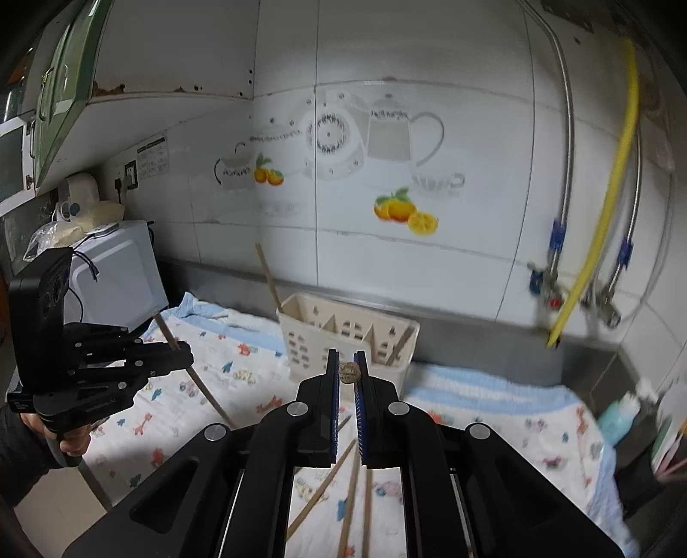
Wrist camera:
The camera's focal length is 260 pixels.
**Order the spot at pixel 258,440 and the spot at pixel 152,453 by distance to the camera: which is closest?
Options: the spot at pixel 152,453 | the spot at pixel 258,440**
the spot at pixel 258,440

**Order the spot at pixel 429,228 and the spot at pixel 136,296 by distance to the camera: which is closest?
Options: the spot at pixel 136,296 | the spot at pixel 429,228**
the spot at pixel 429,228

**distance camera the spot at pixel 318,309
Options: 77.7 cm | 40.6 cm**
40.6 cm

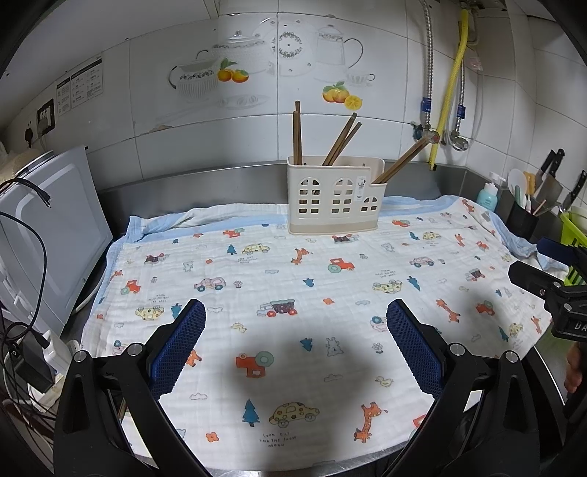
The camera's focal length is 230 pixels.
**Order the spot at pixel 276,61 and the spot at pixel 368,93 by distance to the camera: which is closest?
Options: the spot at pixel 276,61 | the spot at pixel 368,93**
the spot at pixel 276,61

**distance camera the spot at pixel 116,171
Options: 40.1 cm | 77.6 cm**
40.1 cm

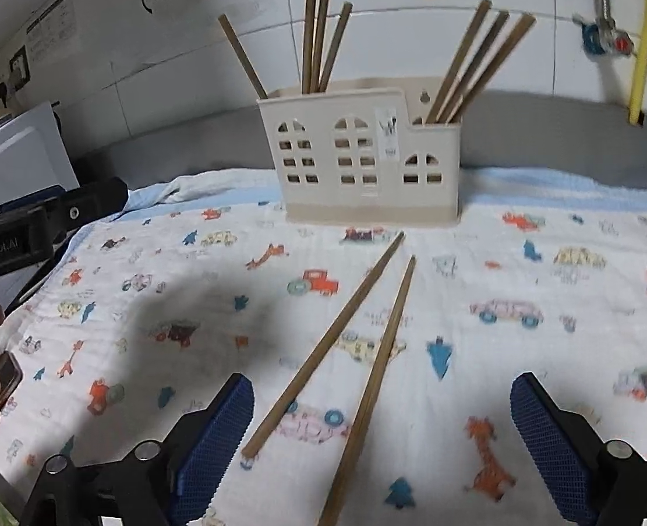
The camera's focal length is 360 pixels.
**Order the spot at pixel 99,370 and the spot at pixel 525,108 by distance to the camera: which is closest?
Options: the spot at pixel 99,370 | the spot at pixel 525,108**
the spot at pixel 99,370

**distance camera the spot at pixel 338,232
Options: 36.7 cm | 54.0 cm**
36.7 cm

